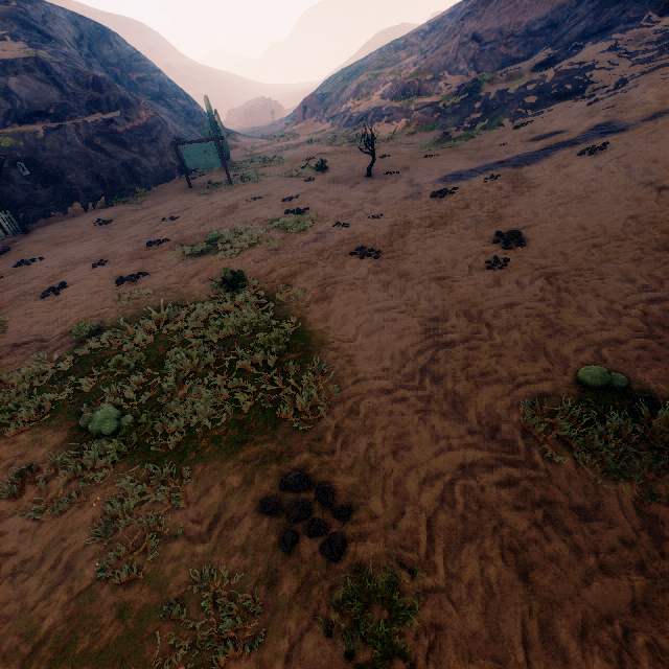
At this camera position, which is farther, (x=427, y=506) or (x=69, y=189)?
(x=69, y=189)

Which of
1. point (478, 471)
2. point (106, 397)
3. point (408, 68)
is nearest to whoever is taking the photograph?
point (478, 471)

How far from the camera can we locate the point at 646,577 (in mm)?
2404

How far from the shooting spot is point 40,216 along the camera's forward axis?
1495cm

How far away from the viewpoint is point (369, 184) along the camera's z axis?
1296 centimetres

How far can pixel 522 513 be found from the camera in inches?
112

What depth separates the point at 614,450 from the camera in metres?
3.14

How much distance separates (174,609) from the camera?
8.59 ft

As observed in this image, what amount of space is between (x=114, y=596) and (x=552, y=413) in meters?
4.50

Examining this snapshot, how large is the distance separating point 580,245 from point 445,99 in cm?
2080

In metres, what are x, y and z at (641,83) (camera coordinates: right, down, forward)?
(11.06, -9.07, 12.06)

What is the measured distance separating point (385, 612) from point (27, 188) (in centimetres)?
2100

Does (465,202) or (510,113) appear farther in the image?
(510,113)

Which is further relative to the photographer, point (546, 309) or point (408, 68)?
point (408, 68)

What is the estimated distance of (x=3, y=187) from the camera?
14789 millimetres

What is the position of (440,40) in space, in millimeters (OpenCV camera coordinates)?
(8995, -24947, 28359)

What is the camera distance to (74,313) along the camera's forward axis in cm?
730

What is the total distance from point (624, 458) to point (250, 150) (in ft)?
113

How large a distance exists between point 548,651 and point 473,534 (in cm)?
77

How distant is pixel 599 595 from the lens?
236 cm

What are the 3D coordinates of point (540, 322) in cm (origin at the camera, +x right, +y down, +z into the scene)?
(301, -18, 488)

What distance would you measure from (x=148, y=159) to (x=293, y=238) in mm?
16640

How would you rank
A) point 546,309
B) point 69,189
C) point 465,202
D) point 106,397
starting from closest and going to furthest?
point 106,397
point 546,309
point 465,202
point 69,189
